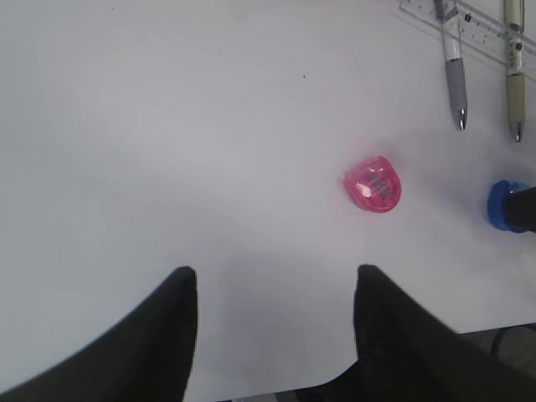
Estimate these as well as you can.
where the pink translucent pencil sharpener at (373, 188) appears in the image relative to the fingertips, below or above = above
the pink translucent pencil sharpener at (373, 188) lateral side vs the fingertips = right
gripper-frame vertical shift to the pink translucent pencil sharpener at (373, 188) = down: 40 mm
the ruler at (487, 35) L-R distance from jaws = right: 172 mm
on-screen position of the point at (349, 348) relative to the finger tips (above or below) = below
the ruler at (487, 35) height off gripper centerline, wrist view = up: 67 mm
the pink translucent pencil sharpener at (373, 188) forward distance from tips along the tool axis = 190 mm
